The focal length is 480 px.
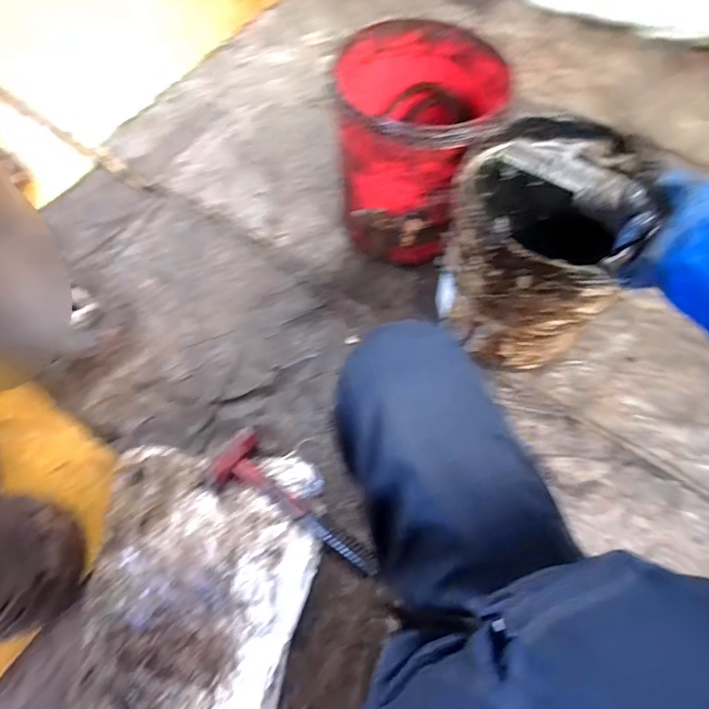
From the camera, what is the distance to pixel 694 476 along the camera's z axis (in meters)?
0.81

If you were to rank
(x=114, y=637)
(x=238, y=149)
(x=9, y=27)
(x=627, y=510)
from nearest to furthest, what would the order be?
(x=114, y=637)
(x=627, y=510)
(x=238, y=149)
(x=9, y=27)

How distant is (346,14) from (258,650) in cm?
149.9

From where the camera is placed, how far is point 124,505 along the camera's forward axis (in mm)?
748

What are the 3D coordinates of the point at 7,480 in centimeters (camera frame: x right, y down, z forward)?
(-59.6, 21.6, 82.2)

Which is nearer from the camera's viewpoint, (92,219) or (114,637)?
(114,637)

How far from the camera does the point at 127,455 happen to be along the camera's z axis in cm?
77.4

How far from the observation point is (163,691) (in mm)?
666

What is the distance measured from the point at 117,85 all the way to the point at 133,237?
31.21 inches

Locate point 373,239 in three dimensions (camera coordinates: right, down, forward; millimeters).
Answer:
(40, -236, 977)

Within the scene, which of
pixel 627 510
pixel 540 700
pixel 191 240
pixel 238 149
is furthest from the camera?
pixel 238 149

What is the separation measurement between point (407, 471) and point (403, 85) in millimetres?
804

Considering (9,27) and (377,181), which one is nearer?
(377,181)

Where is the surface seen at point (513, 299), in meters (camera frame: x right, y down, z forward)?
(0.240, -0.083, 0.717)

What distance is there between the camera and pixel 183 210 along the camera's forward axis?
3.390 ft

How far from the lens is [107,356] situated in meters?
0.92

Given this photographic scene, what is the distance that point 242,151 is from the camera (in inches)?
45.10

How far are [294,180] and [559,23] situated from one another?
1029 mm

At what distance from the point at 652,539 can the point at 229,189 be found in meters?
1.08

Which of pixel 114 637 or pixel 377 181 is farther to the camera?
pixel 377 181

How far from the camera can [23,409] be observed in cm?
84.3

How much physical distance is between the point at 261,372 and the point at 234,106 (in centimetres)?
72.3

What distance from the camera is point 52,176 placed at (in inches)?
42.84
